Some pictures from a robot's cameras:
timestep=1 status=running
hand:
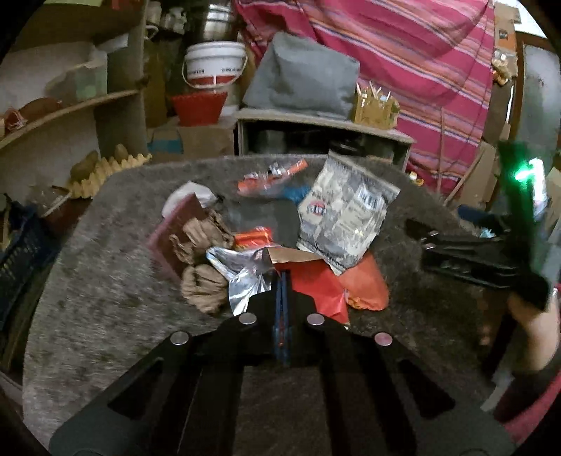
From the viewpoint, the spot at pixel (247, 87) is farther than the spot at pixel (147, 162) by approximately 24.3 centimeters.
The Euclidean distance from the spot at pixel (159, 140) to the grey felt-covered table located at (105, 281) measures 66.6 centimeters.
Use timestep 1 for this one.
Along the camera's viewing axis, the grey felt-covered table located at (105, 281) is 18.1 centimeters out.
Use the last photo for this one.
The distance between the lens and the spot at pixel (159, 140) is 67.2 centimeters.
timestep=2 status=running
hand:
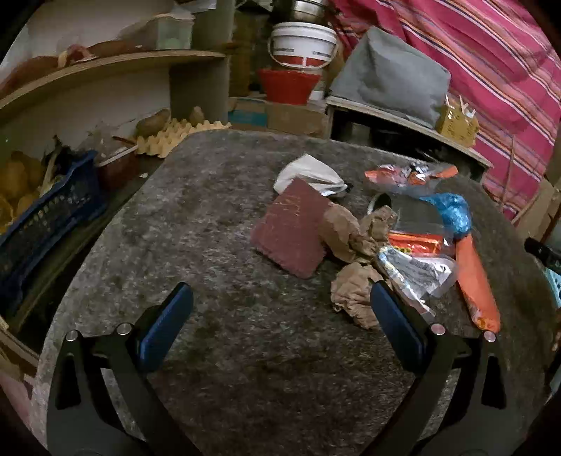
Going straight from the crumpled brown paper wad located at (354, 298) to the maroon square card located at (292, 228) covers 7.8 centimeters.
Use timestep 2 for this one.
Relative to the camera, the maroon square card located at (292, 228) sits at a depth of 18.0 centimeters.
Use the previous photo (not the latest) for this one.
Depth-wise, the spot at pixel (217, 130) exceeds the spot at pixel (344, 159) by 41.6 centimeters.
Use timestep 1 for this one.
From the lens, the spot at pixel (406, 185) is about 43.2 centimeters away.
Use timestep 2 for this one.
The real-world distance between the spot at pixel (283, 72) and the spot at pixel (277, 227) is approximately 66.9 centimeters.
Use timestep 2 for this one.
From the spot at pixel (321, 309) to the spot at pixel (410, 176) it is 17.1 centimeters.
